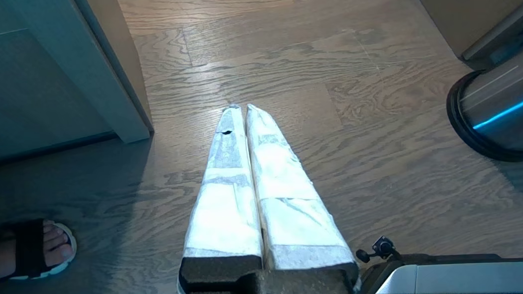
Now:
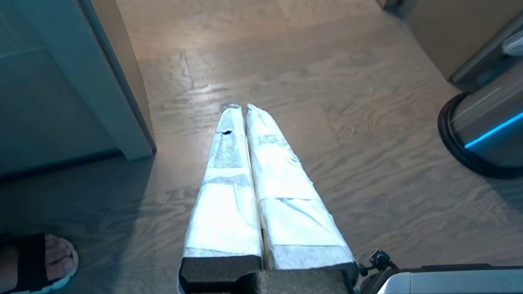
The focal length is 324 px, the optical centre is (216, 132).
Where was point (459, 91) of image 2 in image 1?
[470, 69]
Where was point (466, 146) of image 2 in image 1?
[474, 127]
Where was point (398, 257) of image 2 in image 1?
[400, 240]
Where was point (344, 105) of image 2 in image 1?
[349, 84]
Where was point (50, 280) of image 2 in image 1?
[48, 266]
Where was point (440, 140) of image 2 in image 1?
[448, 121]
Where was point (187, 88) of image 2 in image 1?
[185, 66]
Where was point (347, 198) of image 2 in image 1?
[350, 182]
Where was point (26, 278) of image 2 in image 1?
[24, 265]
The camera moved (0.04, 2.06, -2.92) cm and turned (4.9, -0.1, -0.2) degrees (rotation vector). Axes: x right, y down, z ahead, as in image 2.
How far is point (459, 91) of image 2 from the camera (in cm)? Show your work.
In image 1: (470, 69)
Lens distortion: small
Without the rotation = (470, 69) rotated by (-4.9, 0.1, 0.2) degrees = (468, 98)
Parallax in x = 468 - 459 = 9 px, too small to triangulate
Depth ≈ 85.3 cm
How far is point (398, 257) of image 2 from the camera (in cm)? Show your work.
In image 1: (400, 240)
Lens distortion: small
Without the rotation = (400, 240) rotated by (-4.9, 0.1, 0.2) degrees = (406, 273)
Parallax in y = 273 - 257 = 16 px
Pixels from centre = 273 - 132 = 141 px
Depth = (focal length × move down - pixels from centre × move ahead) / parallax = (324 × 2.06 - 141 × (-2.92)) / 16 = (667.44 - (-411.72)) / 16 = 1079.16 / 16 = 67.4 cm
